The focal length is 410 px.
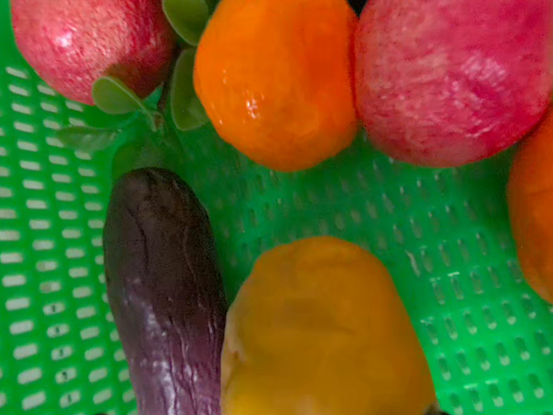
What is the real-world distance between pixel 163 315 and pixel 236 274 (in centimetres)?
3.7

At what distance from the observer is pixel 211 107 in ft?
0.413

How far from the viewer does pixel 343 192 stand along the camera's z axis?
161 millimetres

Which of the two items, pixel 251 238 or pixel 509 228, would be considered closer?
pixel 509 228

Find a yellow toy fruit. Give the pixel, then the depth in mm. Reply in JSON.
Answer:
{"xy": [322, 392], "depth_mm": 99}

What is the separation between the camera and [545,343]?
0.463 feet

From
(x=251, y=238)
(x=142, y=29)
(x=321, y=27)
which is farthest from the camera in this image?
(x=251, y=238)

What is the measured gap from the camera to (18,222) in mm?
138

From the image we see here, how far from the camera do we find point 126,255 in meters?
0.138

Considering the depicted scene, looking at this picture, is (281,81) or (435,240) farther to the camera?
(435,240)

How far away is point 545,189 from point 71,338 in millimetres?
153

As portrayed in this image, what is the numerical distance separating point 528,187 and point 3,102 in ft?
0.574

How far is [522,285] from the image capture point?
0.144 metres

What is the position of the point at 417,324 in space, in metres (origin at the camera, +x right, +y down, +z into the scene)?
(0.051, 0.040, 0.151)

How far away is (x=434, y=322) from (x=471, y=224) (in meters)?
0.036

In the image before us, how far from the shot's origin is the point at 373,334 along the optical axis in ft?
0.350

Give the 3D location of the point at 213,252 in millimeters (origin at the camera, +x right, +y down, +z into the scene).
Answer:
(-24, 16, 159)

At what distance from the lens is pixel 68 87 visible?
151 millimetres
